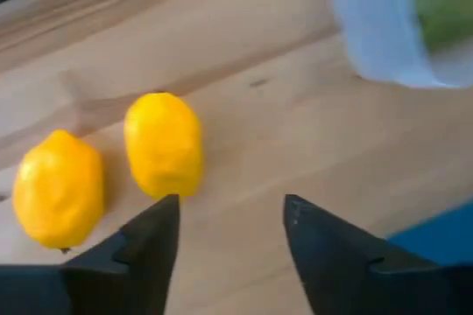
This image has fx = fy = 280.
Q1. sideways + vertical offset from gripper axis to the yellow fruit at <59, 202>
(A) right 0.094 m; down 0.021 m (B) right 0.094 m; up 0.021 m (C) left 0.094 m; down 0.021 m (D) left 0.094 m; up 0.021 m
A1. C

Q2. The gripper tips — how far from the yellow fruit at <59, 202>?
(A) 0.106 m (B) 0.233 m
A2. A

